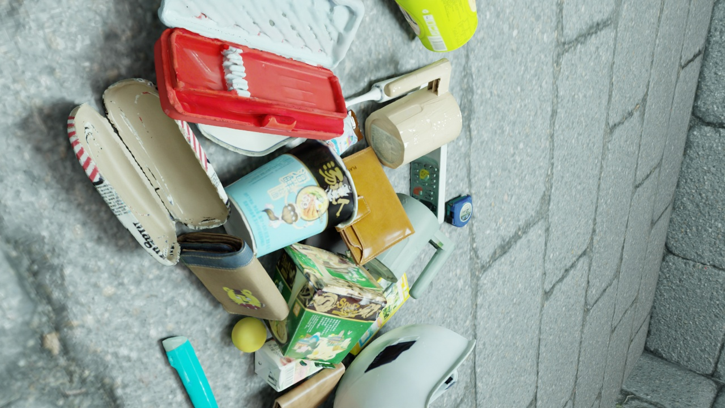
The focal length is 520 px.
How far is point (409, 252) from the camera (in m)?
0.702
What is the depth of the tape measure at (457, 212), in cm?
91.2
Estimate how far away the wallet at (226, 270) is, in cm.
53.9
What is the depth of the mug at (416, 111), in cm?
67.8
